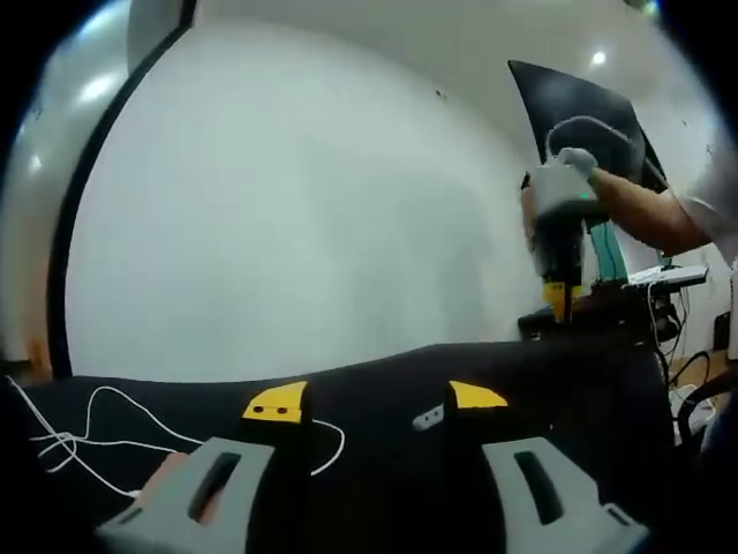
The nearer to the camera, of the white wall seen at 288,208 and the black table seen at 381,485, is the black table.
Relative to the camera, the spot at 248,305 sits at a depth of 55 cm.
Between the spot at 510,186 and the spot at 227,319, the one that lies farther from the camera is the spot at 510,186.
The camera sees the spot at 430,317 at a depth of 86 cm.
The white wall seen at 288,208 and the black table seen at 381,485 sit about 67 cm from each other.
